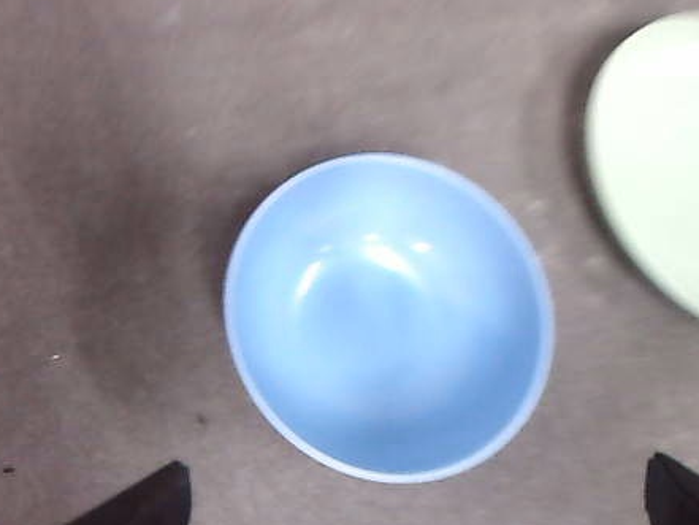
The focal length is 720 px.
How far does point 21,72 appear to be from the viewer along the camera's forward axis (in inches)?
13.55

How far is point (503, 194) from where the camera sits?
15.01 inches

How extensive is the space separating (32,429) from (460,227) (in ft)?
0.650

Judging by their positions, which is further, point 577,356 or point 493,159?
point 493,159

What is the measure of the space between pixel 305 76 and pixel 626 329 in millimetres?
213

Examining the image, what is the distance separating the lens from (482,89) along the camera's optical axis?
1.308 feet

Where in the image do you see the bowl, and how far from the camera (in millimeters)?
(389,319), 338 millimeters

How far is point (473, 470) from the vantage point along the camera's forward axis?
331 millimetres

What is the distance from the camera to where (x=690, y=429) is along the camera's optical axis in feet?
1.185

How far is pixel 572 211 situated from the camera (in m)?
0.387

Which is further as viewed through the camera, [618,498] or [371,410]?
[618,498]

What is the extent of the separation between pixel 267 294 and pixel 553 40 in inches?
9.41

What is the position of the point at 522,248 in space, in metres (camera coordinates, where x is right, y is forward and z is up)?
(0.077, 0.317, 0.007)

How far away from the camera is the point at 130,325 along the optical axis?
1.046ft

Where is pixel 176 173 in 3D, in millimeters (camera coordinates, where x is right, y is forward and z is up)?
(-79, 345, 41)

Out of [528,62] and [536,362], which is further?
[528,62]

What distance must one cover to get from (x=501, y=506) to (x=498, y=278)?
0.353 ft

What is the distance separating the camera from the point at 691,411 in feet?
1.196
